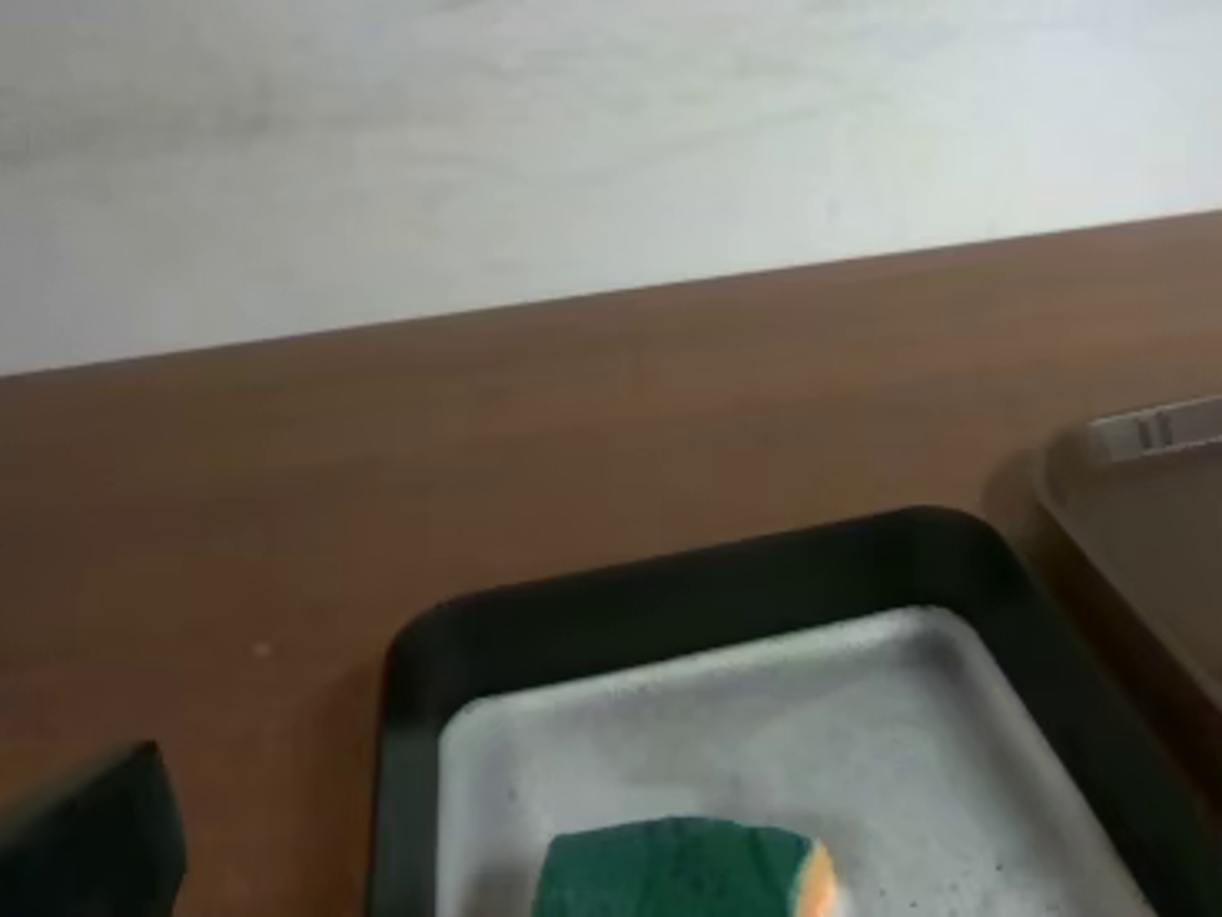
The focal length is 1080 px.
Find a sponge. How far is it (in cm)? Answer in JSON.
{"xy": [682, 912], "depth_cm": 23.4}
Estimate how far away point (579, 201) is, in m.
0.605
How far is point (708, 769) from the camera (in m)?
0.309
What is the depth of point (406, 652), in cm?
31.4
